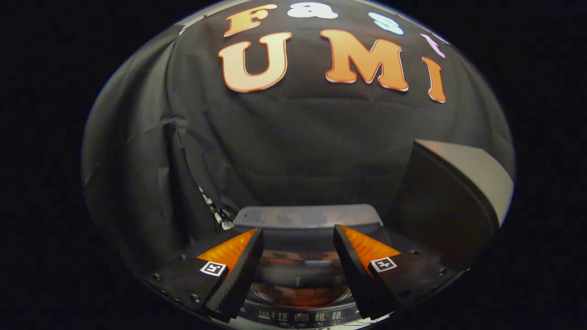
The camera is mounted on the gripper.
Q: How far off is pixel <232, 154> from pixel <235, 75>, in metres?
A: 0.454m
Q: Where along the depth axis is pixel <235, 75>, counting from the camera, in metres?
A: 0.486m
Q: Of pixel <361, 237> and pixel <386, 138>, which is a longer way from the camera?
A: pixel <386, 138>
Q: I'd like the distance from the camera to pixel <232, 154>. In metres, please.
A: 0.714m
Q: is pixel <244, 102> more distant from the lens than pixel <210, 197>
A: no
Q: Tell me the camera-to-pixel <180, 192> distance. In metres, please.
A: 0.550m
